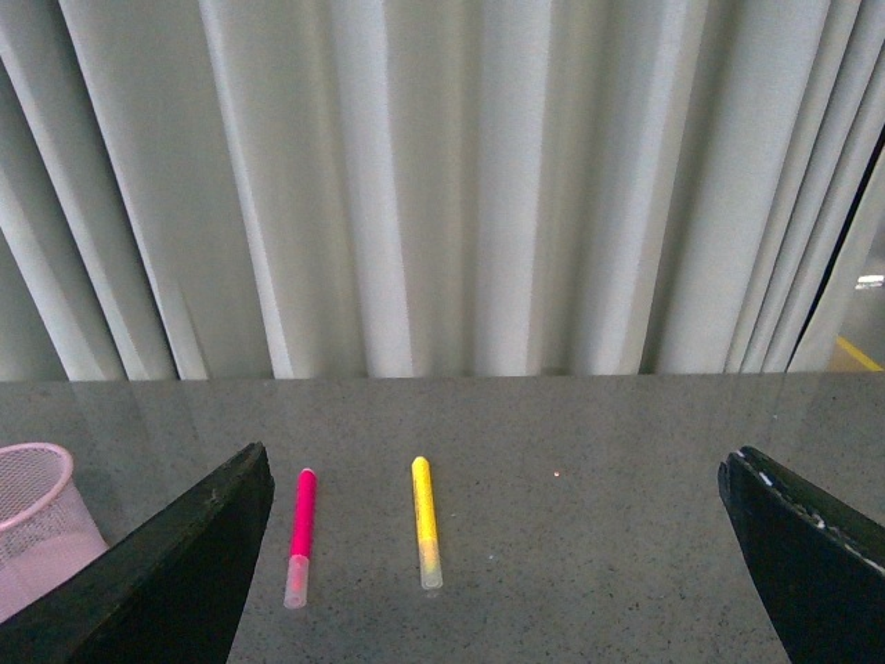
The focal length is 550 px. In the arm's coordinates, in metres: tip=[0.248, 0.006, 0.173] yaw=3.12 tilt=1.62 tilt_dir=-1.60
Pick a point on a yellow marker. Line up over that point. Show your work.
Yellow marker: pixel (425, 519)
Where the gripper would land: below the picture
Offset right in the picture ≈ -0.031 m
Offset up in the picture ≈ 0.256 m
Picture right, in the arm's axes = (cos(yaw), sin(yaw)) = (cos(3.12), sin(3.12)) = (-1.000, 0.022)
Picture up, in the arm's axes = (-sin(yaw), cos(yaw)) = (-0.022, -1.000)
Move = offset right × picture right + offset up × picture up = -0.031 × (-1.000, 0.022) + 0.256 × (-0.022, -1.000) = (0.025, -0.257) m
Goal = tip + move = (0.248, 0.006) + (0.025, -0.257) = (0.273, -0.251) m
Length of the move = √(0.025² + (-0.257)²) = 0.258 m
Lined up before the move (within 0.02 m)? 0.258 ≥ 0.02, so no
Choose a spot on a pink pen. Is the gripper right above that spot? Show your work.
Pink pen: pixel (302, 529)
Where the gripper would land: below the picture
Offset right in the picture ≈ -0.129 m
Offset up in the picture ≈ 0.245 m
Picture right, in the arm's axes = (cos(yaw), sin(yaw)) = (cos(3.12), sin(3.12)) = (-1.000, 0.022)
Picture up, in the arm's axes = (-sin(yaw), cos(yaw)) = (-0.022, -1.000)
Move = offset right × picture right + offset up × picture up = -0.129 × (-1.000, 0.022) + 0.245 × (-0.022, -1.000) = (0.124, -0.248) m
Goal = tip + move = (0.248, 0.006) + (0.124, -0.248) = (0.372, -0.242) m
Length of the move = √(0.124² + (-0.248)²) = 0.277 m
Lined up (within 0.02 m)? 0.277 ≥ 0.02, so no
